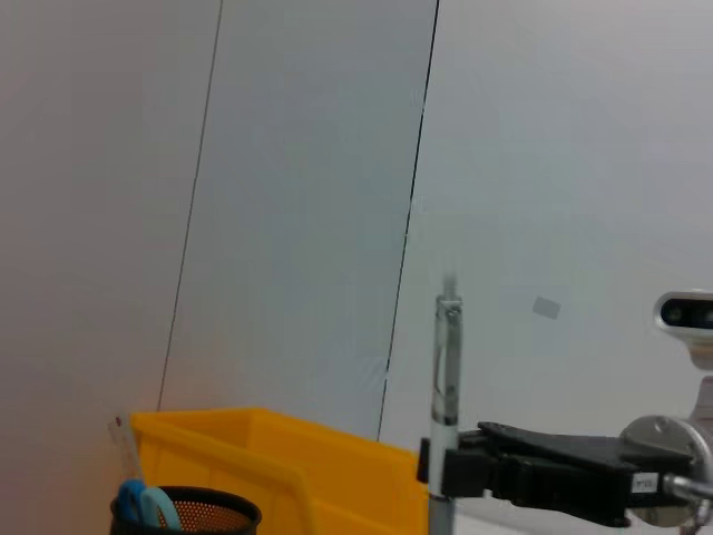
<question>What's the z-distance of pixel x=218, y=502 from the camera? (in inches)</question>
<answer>about 16.5 in</answer>
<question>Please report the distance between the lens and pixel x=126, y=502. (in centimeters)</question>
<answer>about 37.4 cm</answer>
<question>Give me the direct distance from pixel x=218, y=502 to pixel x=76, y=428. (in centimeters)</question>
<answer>about 14.9 cm</answer>
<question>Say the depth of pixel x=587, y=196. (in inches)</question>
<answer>about 32.6 in</answer>
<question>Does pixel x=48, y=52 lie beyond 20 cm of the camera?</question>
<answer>yep</answer>
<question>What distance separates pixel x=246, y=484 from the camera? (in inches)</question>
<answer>about 18.4 in</answer>
